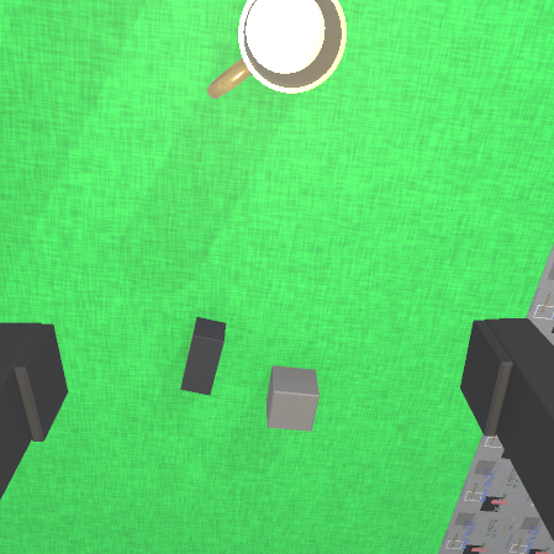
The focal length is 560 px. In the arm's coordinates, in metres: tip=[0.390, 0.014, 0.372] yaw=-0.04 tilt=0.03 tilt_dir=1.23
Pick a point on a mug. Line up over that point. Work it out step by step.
Mug: pixel (286, 43)
Where the gripper would land: (259, 95)
Error right in the image: about 0.022 m
Error up in the image: about 0.039 m
Image right, in the arm's axes = (cos(yaw), sin(yaw)) = (cos(-0.04), sin(-0.04)) = (0.999, -0.040)
Image up, in the arm's axes = (-sin(yaw), cos(yaw)) = (0.040, 0.999)
Move = error right * image right + error up * image up = 0.022 * (0.999, -0.040) + 0.039 * (0.040, 0.999) = (0.024, 0.038) m
Target = tip + move = (0.390, 0.014) + (0.024, 0.038) = (0.414, 0.052) m
Length of the move = sqrt(0.024^2 + 0.038^2) = 0.045 m
Lined up before the move (within 0.02 m)? 0.045 >= 0.02, so no
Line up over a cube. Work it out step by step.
Cube: pixel (291, 399)
Where the gripper would land: (259, 95)
Error right in the image: about 0.027 m
Error up in the image: about -0.276 m
Image right, in the arm's axes = (cos(yaw), sin(yaw)) = (cos(-0.04), sin(-0.04)) = (0.999, -0.040)
Image up, in the arm's axes = (-sin(yaw), cos(yaw)) = (0.040, 0.999)
Move = error right * image right + error up * image up = 0.027 * (0.999, -0.040) + (-0.276) * (0.040, 0.999) = (0.016, -0.277) m
Target = tip + move = (0.390, 0.014) + (0.016, -0.277) = (0.406, -0.263) m
Length of the move = sqrt(0.016^2 + (-0.277)^2) = 0.277 m
Lined up before the move (within 0.02 m)? 0.277 >= 0.02, so no
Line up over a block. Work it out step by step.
Block: pixel (204, 355)
Where the gripper would land: (259, 95)
Error right in the image: about -0.056 m
Error up in the image: about -0.230 m
Image right, in the arm's axes = (cos(yaw), sin(yaw)) = (cos(-0.04), sin(-0.04)) = (0.999, -0.040)
Image up, in the arm's axes = (-sin(yaw), cos(yaw)) = (0.040, 0.999)
Move = error right * image right + error up * image up = -0.056 * (0.999, -0.040) + (-0.230) * (0.040, 0.999) = (-0.065, -0.228) m
Target = tip + move = (0.390, 0.014) + (-0.065, -0.228) = (0.325, -0.214) m
Length of the move = sqrt((-0.065)^2 + (-0.228)^2) = 0.237 m
Lined up before the move (within 0.02 m)? 0.237 >= 0.02, so no
